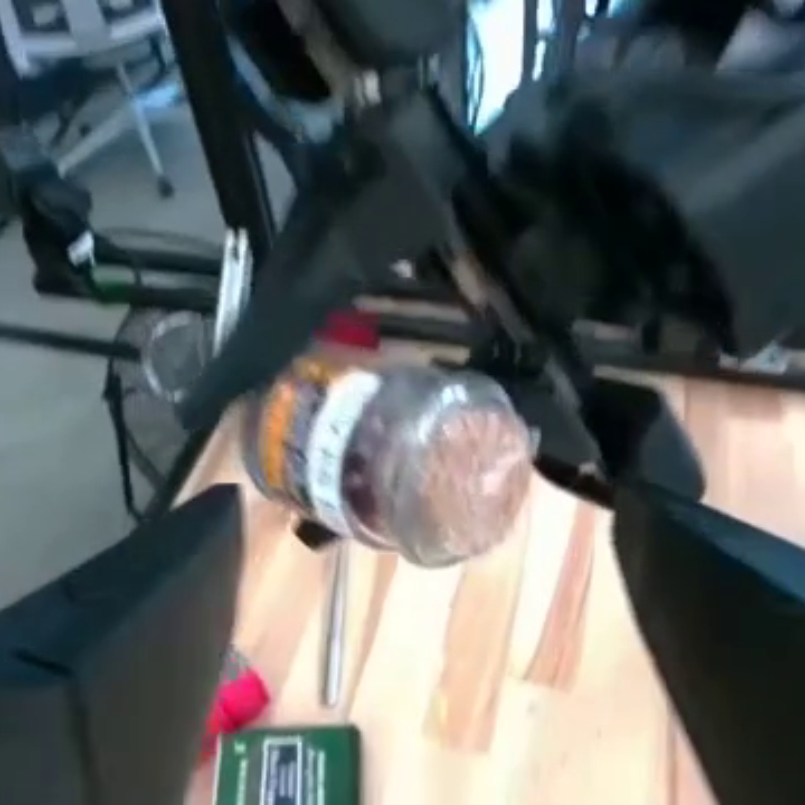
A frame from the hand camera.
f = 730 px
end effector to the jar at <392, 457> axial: 29 millimeters
